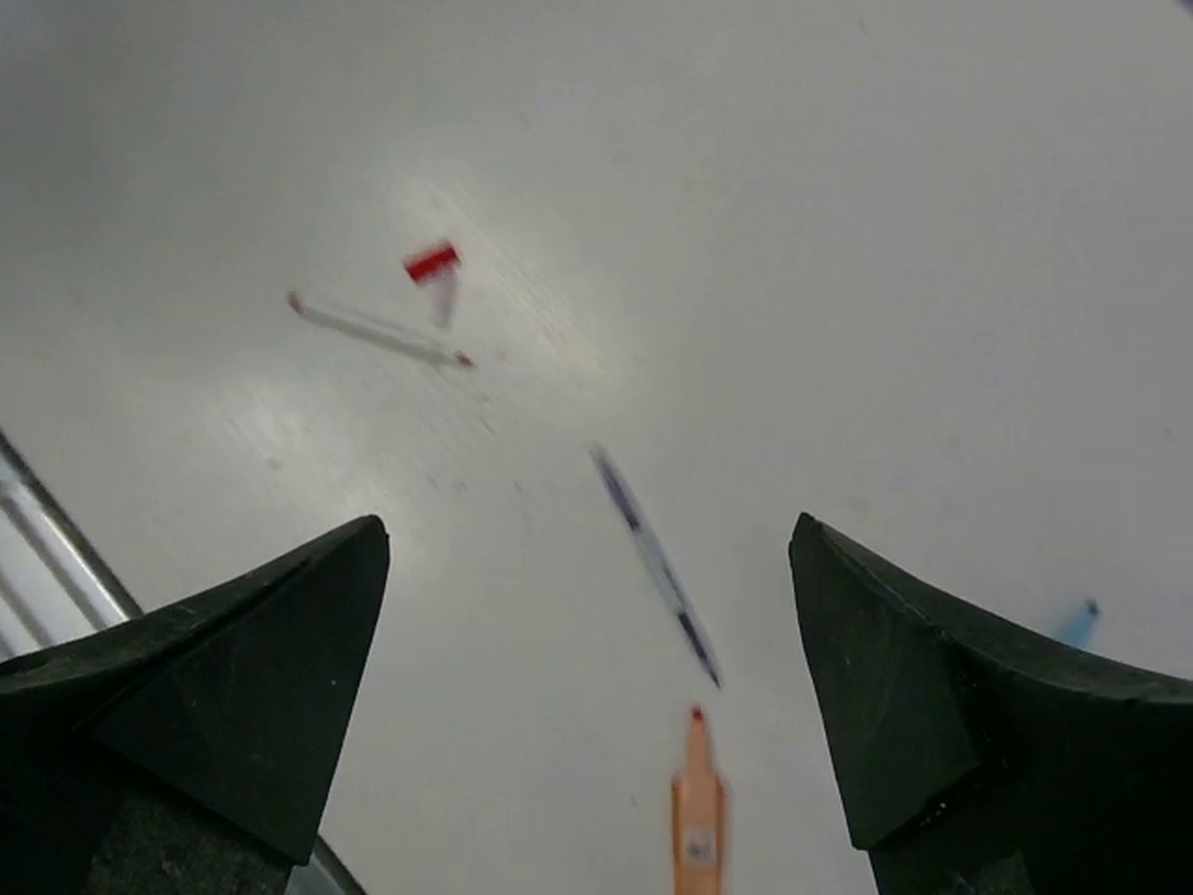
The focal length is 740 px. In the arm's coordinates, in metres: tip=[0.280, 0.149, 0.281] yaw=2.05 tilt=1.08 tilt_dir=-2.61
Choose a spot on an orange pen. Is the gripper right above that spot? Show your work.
Orange pen: pixel (698, 791)
Where the gripper would land: (646, 571)
Offset right in the image ≈ 0.027 m
Offset up in the image ≈ -0.114 m
Image right, in the arm's axes = (cos(yaw), sin(yaw)) = (cos(2.05), sin(2.05)) = (-0.461, 0.887)
Image up, in the arm's axes = (-sin(yaw), cos(yaw)) = (-0.887, -0.461)
Move = offset right * image right + offset up * image up = 0.027 * (-0.461, 0.887) + (-0.114) * (-0.887, -0.461) = (0.089, 0.077) m
Goal = tip + move = (0.280, 0.149) + (0.089, 0.077) = (0.369, 0.226) m
Distance to move = sqrt(0.089^2 + 0.077^2) = 0.118 m
Lined up (within 0.02 m)? 0.118 >= 0.02, so no
